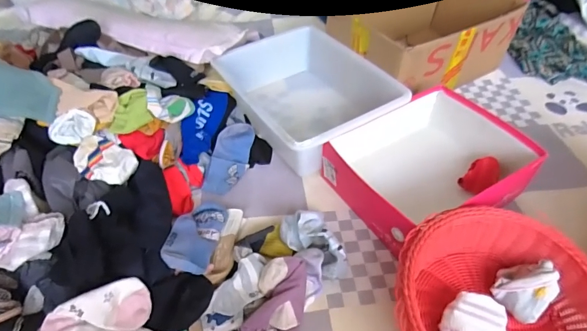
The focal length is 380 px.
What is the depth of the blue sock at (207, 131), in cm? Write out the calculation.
Edge pixels: (223, 92), (184, 163)
Actual size ≈ 15.7 cm
Size in pixels = √((223 - 184)² + (163 - 92)²) = 81 px
Distance from the camera = focal length · actual size / size in pixels = 380 · 15.7 / 81 = 73.7 cm
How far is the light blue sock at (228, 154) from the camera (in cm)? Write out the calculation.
Edge pixels: (244, 123), (217, 195)
Actual size ≈ 15.0 cm
Size in pixels = √((244 - 217)² + (195 - 123)²) = 77 px
Distance from the camera = focal length · actual size / size in pixels = 380 · 15.0 / 77 = 74.0 cm
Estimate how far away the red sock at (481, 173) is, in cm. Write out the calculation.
Edge pixels: (458, 184), (498, 160)
Actual size ≈ 8.7 cm
Size in pixels = √((498 - 458)² + (184 - 160)²) = 47 px
Distance from the camera = focal length · actual size / size in pixels = 380 · 8.7 / 47 = 70.3 cm
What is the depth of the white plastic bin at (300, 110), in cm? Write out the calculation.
Edge pixels: (228, 51), (318, 171)
Actual size ≈ 32.0 cm
Size in pixels = √((318 - 228)² + (171 - 51)²) = 150 px
Distance from the camera = focal length · actual size / size in pixels = 380 · 32.0 / 150 = 81.1 cm
